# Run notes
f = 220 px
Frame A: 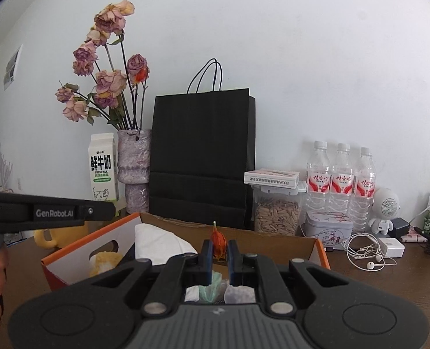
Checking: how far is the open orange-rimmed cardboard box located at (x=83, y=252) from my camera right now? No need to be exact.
Around 0.26 m.
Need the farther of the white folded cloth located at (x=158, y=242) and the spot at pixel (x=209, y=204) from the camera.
The spot at pixel (x=209, y=204) is further away.
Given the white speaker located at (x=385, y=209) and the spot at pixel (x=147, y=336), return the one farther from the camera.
The more distant is the white speaker located at (x=385, y=209).
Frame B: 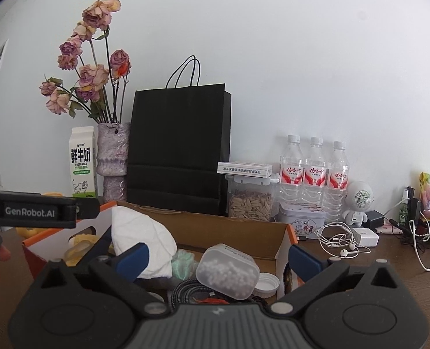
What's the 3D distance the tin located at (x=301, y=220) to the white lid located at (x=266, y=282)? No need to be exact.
0.22 m or so.
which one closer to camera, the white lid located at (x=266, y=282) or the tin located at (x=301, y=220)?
Looks like the white lid.
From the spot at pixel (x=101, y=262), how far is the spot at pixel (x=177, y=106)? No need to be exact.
Best guess: 0.47 m.
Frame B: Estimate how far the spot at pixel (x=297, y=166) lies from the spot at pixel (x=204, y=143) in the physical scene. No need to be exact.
approx 0.23 m
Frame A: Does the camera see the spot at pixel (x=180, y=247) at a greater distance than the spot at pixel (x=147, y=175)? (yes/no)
No.
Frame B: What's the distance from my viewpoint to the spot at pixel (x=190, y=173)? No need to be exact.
The camera is 0.50 m from the spot at pixel (x=190, y=173).
